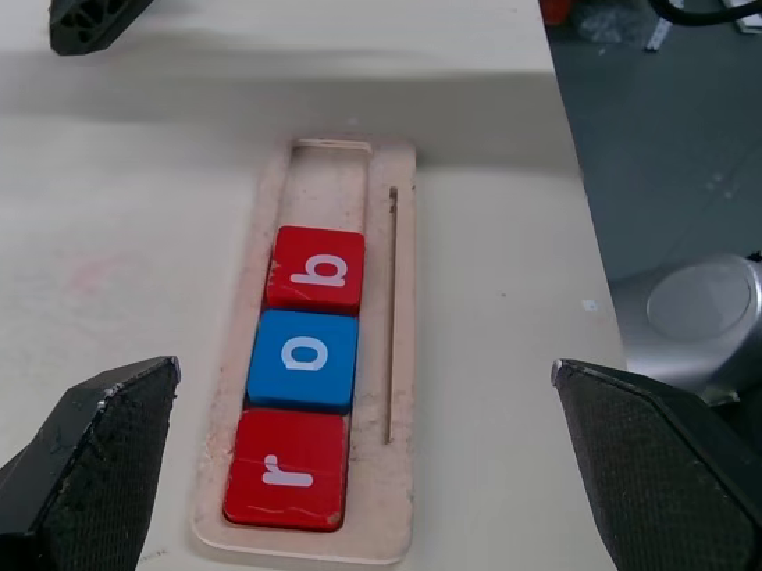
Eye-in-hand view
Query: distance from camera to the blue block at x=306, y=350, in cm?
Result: approximately 16.8 cm
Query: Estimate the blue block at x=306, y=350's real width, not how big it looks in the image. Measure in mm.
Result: approximately 31 mm
